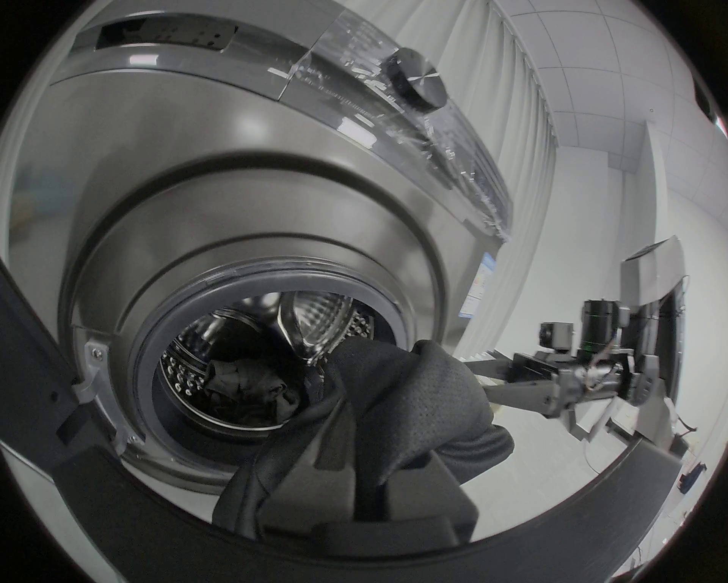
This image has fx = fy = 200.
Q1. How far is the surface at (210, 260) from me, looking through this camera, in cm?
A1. about 10.4 centimetres

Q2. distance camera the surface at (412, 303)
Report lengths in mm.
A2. about 225 millimetres

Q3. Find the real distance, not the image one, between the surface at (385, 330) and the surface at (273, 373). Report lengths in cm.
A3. about 29.1 centimetres

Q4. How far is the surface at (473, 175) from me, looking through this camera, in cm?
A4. about 17.7 centimetres

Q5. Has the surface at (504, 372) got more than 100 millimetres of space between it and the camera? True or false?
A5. true

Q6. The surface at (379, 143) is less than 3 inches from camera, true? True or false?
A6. false

